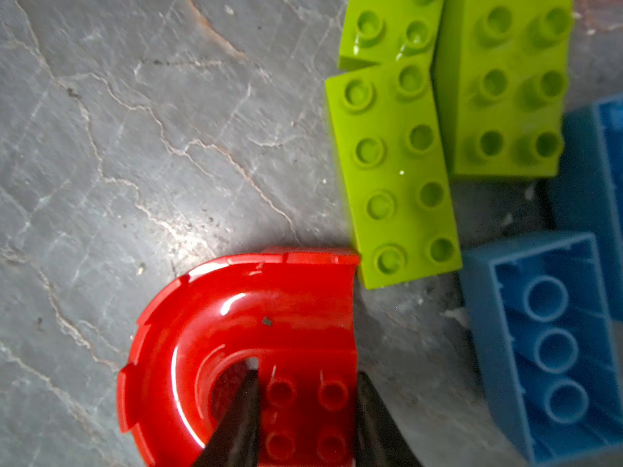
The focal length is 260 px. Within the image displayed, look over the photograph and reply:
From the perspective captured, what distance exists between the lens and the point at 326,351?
0.261 ft

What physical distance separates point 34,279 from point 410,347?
0.155 meters

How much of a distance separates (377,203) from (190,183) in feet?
0.235

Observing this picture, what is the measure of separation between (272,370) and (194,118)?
9.0cm

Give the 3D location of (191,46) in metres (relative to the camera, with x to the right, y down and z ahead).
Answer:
(-0.045, -0.066, 0.099)

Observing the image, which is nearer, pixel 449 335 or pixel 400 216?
pixel 400 216

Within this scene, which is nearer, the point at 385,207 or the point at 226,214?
the point at 385,207

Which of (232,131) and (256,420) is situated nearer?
(256,420)

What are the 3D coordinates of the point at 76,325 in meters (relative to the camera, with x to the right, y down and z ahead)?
(-0.097, 0.035, 0.106)

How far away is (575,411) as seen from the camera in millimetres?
86

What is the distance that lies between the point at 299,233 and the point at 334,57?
0.207 ft

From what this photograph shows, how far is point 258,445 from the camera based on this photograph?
0.065 m

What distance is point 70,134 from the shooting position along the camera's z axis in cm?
10.1

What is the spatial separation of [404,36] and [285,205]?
65mm

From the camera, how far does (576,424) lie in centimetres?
8.9

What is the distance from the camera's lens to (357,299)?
0.341ft

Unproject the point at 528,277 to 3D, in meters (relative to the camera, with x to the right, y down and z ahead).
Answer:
(0.069, 0.013, 0.085)

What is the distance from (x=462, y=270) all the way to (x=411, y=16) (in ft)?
0.273

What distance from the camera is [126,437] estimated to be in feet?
0.358

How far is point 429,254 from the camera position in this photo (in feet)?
0.265

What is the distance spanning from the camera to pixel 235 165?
10.1cm
